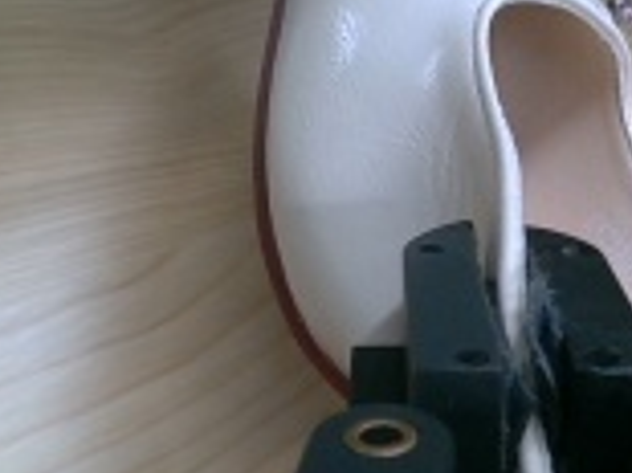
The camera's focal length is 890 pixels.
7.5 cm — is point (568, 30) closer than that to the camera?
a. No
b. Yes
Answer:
a.
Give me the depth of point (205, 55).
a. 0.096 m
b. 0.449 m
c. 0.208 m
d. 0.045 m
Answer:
c.
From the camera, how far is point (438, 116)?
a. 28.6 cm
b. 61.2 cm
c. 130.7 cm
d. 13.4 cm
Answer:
d.
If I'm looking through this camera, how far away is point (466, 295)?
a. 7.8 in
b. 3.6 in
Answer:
b.
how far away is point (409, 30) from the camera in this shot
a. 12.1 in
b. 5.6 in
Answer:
b.
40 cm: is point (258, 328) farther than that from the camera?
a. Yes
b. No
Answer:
b.
